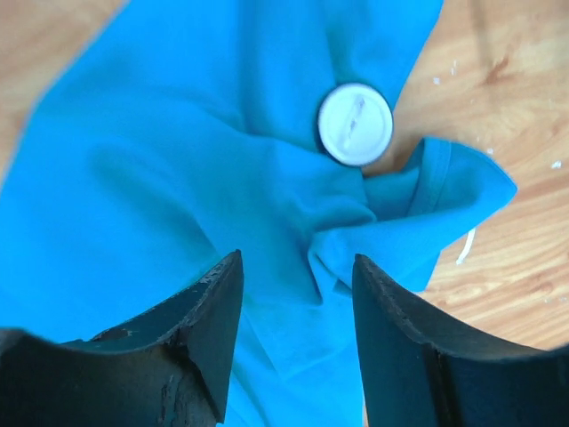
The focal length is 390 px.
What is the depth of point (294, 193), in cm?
19.4
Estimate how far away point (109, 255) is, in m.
0.20
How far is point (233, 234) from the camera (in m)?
0.20
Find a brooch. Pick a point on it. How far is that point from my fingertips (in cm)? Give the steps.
Where the fingertips would meet: at (297, 262), depth ≈ 14.9 cm
Brooch: at (355, 124), depth ≈ 20.0 cm
Ahead = object depth - fingertip depth = 20.0 - 14.9 = 5.1 cm
Right of the fingertips ≈ 2.9 cm
Down from the fingertips ≈ -6.6 cm
Straight-line distance = √(ahead² + right² + down²) = √(5.1² + 2.9² + (-6.6)²) = 8.8 cm
